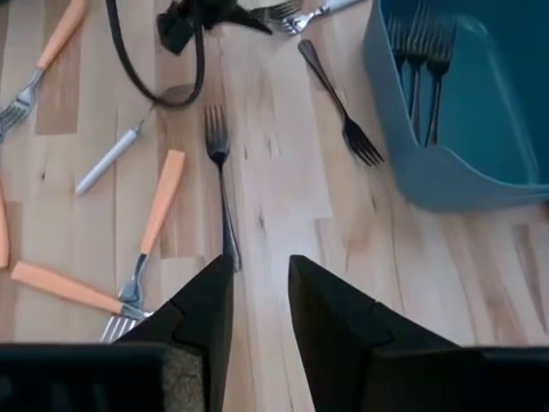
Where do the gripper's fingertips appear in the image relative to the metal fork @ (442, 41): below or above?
Below
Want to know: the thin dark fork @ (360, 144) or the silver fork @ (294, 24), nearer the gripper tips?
The thin dark fork
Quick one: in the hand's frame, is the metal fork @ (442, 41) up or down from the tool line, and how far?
8.6 cm up
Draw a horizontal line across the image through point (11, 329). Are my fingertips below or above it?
Above
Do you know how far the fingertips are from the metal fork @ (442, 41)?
44.1 cm
